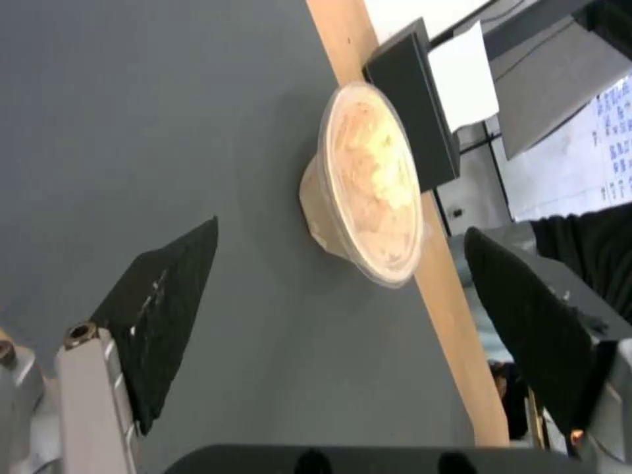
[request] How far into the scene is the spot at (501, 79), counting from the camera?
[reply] 1.67 m
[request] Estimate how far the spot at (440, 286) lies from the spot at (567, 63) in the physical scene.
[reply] 1.32 m
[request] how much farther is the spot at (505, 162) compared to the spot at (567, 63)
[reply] 1.09 m
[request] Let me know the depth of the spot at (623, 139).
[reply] 2.10 m
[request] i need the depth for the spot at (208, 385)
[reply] 0.19 m
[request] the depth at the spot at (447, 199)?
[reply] 2.93 m
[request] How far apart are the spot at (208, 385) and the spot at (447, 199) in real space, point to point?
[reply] 3.04 m
